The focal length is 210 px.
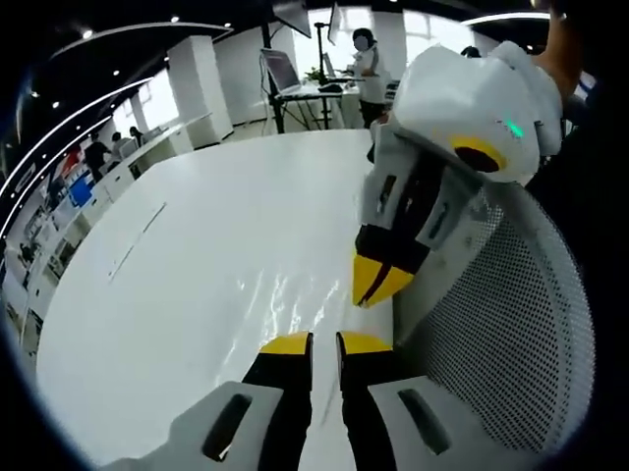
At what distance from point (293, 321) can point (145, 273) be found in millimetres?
324

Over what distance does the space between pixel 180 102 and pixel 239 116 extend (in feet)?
5.081

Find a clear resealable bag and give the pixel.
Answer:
[281, 295]

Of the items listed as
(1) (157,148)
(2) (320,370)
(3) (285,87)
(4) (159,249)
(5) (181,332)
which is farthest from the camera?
(1) (157,148)

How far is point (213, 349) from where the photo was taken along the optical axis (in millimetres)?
203

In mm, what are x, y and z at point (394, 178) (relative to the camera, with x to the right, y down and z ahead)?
(47, -36, 121)

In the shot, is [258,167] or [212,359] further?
[258,167]

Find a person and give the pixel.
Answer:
[368, 73]

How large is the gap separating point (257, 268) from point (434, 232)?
23.8 cm

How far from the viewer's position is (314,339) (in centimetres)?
21.0

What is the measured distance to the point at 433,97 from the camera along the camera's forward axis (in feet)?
0.202

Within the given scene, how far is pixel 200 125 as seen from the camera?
3.292 m

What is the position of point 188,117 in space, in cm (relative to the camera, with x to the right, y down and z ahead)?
(-282.4, -254.7, 325.9)

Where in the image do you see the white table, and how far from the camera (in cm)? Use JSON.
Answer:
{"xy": [198, 266], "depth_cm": 30.3}

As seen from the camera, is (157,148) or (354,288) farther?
(157,148)

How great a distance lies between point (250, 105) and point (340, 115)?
11.081ft

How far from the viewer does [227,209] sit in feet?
1.344

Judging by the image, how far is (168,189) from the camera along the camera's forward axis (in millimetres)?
556

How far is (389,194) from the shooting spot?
12.5 centimetres

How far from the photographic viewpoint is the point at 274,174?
492 mm
